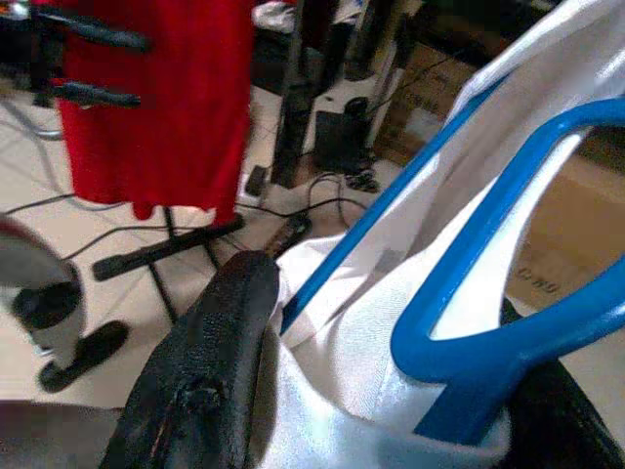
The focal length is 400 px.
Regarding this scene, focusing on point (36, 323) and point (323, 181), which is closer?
point (36, 323)

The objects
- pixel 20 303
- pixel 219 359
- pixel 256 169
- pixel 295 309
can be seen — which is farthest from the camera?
pixel 256 169

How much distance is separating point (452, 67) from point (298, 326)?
105.0 cm

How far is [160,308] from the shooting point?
3.001ft

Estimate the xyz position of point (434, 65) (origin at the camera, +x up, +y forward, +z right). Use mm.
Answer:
(425, 1004, 315)

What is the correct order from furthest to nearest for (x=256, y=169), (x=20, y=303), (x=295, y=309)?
(x=256, y=169) → (x=20, y=303) → (x=295, y=309)

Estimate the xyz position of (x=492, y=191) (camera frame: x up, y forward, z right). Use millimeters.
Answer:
(8, 76, 35)

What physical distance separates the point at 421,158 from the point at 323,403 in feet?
0.344

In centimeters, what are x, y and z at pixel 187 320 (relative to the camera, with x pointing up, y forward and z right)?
(-1.6, 6.9, -2.2)

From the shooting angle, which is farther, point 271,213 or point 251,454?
point 271,213

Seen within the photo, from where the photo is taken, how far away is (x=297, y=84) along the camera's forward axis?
918 mm

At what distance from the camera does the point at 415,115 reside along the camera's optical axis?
115.1 cm

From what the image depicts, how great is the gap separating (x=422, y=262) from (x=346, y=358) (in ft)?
0.097

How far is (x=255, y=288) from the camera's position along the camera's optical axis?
3.12 inches

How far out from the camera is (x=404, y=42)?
97.4 cm

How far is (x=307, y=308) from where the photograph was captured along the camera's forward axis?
114mm

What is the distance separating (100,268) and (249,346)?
0.972 meters

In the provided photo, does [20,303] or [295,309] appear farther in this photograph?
[20,303]

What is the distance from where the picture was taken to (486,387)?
57mm

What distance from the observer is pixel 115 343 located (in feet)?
2.777

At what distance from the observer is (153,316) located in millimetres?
903

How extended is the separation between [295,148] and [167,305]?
51.5 cm
